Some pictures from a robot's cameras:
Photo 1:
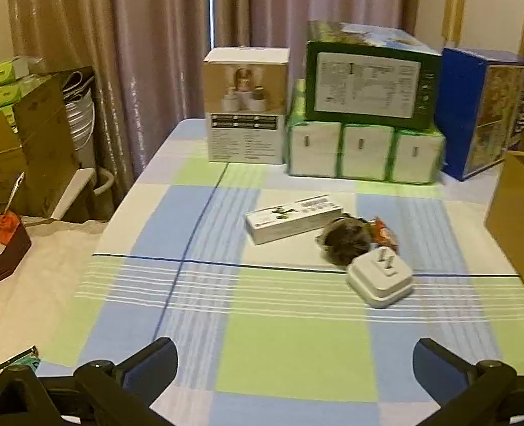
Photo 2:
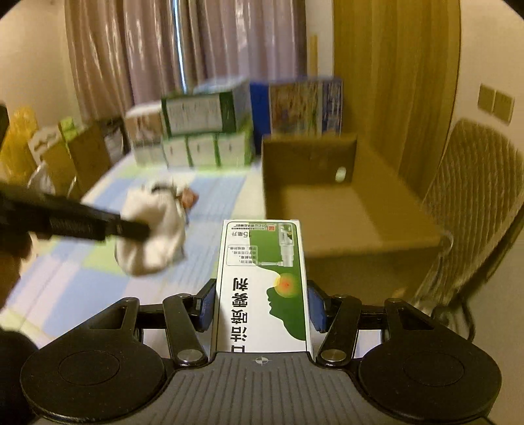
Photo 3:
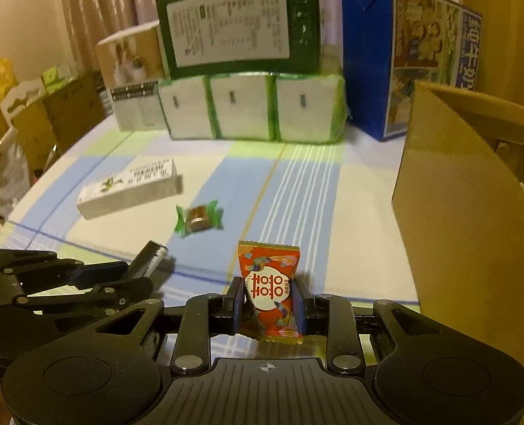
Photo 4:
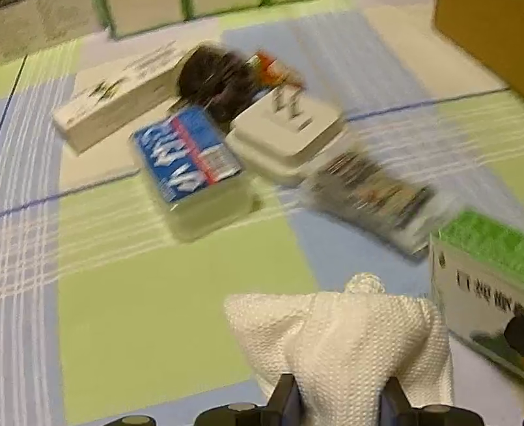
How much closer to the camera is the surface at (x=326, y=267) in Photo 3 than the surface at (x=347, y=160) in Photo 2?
31.2 centimeters
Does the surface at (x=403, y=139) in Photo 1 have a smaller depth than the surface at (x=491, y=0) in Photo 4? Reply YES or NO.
NO
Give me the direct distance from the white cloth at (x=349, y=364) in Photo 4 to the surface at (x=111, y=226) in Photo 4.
about 21.1 centimeters
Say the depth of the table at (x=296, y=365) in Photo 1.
about 33.6 centimeters
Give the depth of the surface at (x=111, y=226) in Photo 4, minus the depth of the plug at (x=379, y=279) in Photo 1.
-8.8 centimeters
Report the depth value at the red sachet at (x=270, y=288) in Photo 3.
about 13.9 centimeters
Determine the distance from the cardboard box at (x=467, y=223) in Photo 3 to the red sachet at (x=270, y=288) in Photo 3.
about 11.2 centimeters
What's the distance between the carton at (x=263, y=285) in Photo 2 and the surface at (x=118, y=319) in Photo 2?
about 7.9 centimeters
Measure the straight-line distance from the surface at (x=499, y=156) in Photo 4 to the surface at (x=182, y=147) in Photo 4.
about 21.7 centimeters
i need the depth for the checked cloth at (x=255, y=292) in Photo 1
about 41.7 centimeters
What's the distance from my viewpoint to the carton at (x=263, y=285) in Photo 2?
about 13.2 centimeters
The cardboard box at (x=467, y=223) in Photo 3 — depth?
about 11.3 centimeters
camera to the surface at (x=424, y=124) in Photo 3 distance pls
about 16.1 centimeters
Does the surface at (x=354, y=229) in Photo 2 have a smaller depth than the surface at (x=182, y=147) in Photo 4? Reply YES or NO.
NO
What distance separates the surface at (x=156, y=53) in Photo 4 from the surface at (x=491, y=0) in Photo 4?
about 28.3 centimeters
